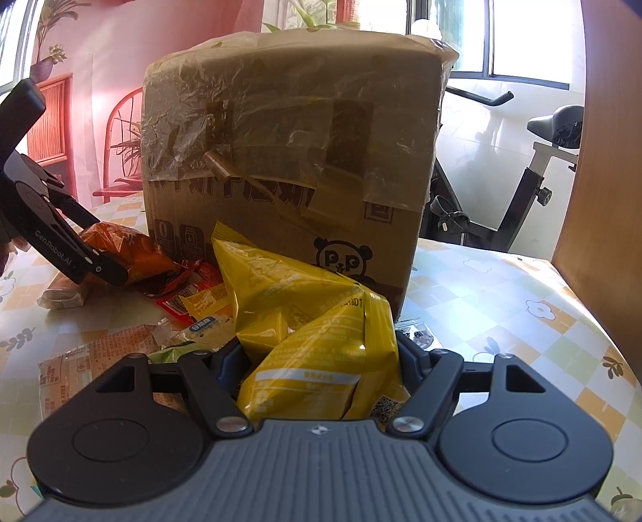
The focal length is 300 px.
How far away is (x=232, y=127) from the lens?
0.715ft

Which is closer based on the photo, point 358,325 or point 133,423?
point 133,423

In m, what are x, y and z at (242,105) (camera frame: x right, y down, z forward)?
(-0.060, -0.125, 0.207)

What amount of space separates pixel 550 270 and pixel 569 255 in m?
0.07

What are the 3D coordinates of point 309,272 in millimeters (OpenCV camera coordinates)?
(-4, 3, 123)

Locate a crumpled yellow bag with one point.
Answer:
[305, 321]

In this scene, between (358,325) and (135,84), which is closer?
(358,325)

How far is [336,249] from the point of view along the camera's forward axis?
9.15 inches

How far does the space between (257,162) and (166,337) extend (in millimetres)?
146

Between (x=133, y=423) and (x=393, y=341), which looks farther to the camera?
(x=393, y=341)

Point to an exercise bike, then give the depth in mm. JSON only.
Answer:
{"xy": [534, 169], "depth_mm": 678}

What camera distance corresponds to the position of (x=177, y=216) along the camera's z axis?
0.928 feet

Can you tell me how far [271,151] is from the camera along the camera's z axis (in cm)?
21.6

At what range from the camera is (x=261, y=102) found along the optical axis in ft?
0.66

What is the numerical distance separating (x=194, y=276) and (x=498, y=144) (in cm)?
127.3

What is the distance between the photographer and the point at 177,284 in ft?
0.83

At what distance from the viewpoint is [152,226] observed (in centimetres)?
30.6

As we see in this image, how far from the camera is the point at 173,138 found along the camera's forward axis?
9.62 inches

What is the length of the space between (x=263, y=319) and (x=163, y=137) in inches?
9.29
